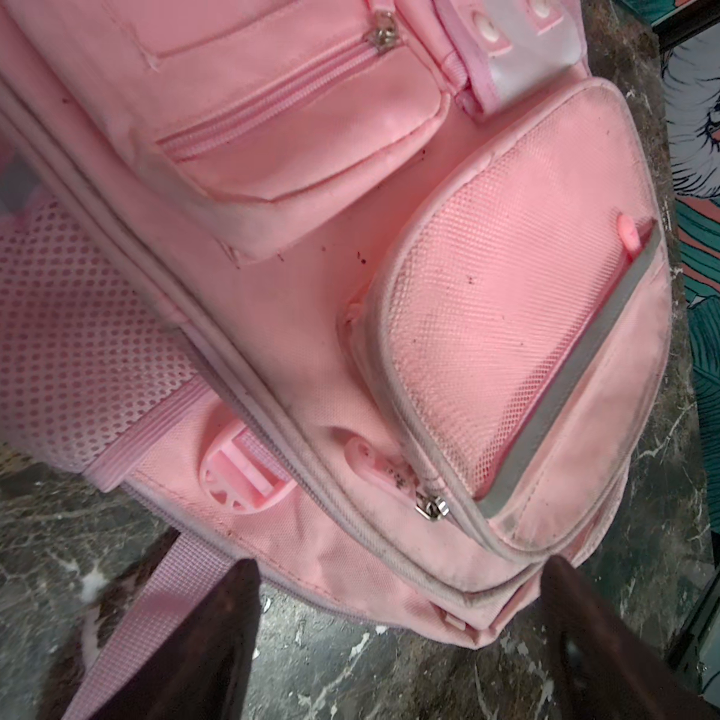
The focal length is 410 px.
Lateral offset direction of the bag seen at (358, 186) relative to the TCP: left or right?
Answer:
left
What distance is the pocket seen at (510, 331) from the robot's fingertips in cm? Digits only.
Answer:
10.2
Given the gripper's current pointing direction, how far ahead of the fingertips is the bag seen at (358, 186) in cm? Digits only.
Answer:
7.5
Checking alignment with the pink strap seen at (194, 566): does the arm go left or right?
Answer:
left
what depth is the pink strap seen at (194, 566) at
Use cm. Digits only.
Answer:
16.7
